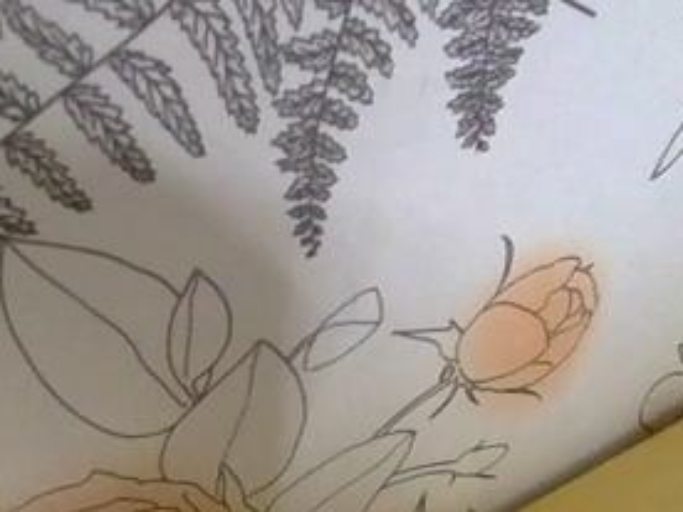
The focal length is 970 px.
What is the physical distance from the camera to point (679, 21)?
0.10 m

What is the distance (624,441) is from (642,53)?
5.3 centimetres

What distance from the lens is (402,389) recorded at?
10.3cm

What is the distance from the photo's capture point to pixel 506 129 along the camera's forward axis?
9.6 cm

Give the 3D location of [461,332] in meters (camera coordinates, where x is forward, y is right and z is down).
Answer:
(0.105, 0.012, 0.008)

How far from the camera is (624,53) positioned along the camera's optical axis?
3.95 inches

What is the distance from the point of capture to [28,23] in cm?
6.6

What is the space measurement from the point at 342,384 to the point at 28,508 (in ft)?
0.11

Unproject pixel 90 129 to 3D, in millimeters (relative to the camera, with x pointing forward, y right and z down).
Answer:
(72, -19, -10)

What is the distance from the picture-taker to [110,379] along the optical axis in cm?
8.2

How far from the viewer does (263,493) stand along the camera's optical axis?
9.9 cm

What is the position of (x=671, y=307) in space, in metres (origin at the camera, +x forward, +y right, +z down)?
(0.123, 0.039, 0.006)

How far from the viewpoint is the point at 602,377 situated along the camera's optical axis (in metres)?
0.12

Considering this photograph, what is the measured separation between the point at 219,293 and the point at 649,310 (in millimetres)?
59

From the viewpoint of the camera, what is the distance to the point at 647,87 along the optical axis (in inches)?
4.11

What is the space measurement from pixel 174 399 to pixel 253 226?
0.058 ft

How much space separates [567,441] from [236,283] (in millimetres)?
57
